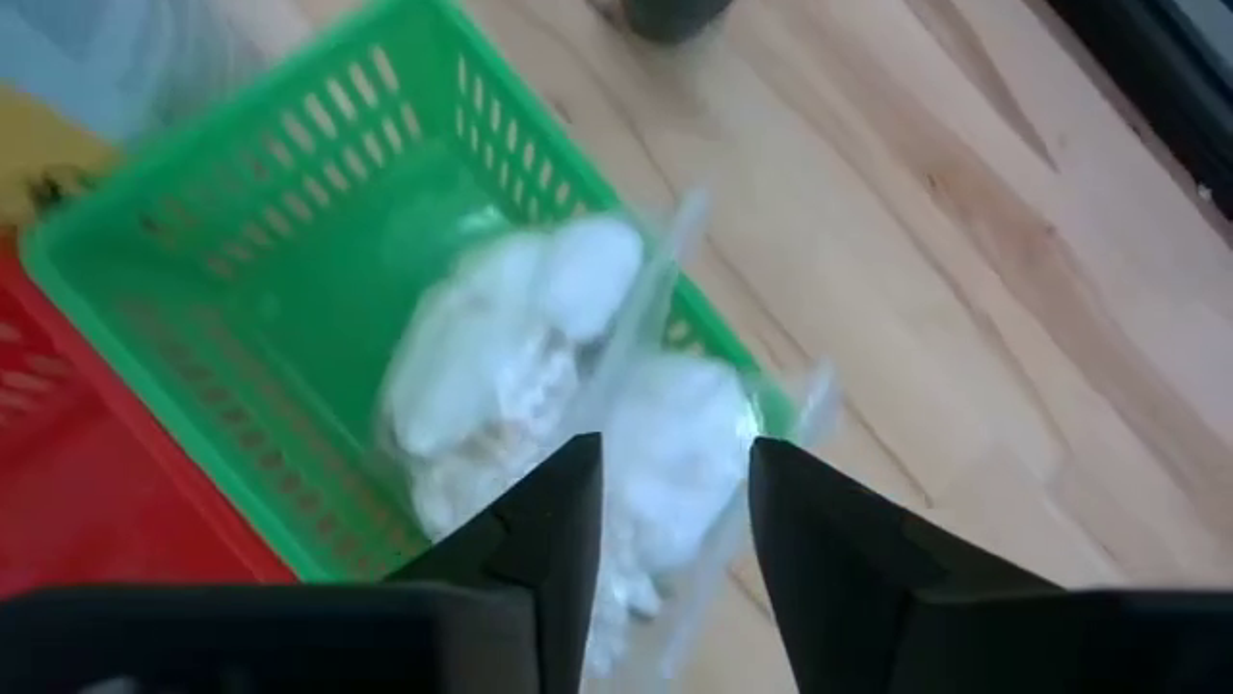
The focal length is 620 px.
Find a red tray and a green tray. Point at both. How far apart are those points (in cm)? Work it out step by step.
Red tray: at (118, 513), depth ≈ 18.3 cm
Green tray: at (237, 270), depth ≈ 18.6 cm
Gap across the image ≈ 8.0 cm
Depth gap = 18.6 - 18.3 = 0.3 cm
Distance = √(gap across the image² + depth gap²) = √(8.0² + 0.3²) = 8.0 cm
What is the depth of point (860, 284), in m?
0.225
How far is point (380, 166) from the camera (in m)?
0.196
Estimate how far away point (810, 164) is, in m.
0.226
